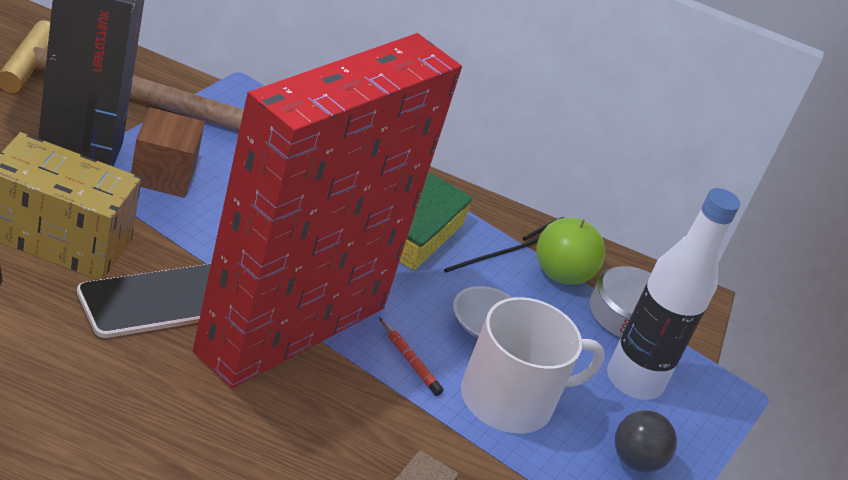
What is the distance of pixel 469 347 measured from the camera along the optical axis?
1384mm

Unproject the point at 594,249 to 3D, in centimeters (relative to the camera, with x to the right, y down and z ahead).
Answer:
(17.4, 1.0, 145.8)

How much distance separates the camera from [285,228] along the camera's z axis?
1.163 meters

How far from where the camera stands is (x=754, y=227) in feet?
9.417

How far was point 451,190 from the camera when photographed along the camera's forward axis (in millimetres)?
1504

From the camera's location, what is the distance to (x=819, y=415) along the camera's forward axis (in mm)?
2481

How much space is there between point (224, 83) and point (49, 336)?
0.454 meters

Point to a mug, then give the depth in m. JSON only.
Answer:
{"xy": [516, 382], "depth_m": 1.271}

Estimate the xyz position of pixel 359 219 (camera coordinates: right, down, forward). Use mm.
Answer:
(-56, -18, 1247)

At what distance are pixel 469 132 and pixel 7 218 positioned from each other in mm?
809

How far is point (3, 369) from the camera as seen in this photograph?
121.7cm

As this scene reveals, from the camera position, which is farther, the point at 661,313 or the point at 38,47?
the point at 38,47

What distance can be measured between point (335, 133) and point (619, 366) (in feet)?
1.369

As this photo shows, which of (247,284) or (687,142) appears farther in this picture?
(687,142)

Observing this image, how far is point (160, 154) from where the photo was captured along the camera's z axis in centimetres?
141.4

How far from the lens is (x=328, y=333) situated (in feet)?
4.387

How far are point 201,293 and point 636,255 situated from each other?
1.639 feet

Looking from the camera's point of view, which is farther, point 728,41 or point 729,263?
point 729,263

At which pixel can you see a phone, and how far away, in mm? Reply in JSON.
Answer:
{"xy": [144, 300], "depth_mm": 1309}
